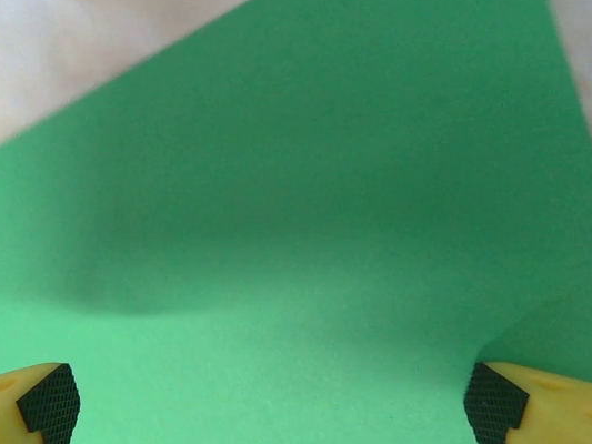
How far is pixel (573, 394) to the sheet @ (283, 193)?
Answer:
About 6.2 cm apart.
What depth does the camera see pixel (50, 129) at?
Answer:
It's roughly 9.5 cm from the lens.
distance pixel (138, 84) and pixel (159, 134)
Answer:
1.1 cm or so.
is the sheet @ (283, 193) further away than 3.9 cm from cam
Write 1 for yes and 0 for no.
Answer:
1
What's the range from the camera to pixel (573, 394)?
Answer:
About 7.6 cm from the camera.
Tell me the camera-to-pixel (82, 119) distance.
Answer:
Close to 9.3 cm.
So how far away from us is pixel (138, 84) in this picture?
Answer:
It's about 8.9 cm away.
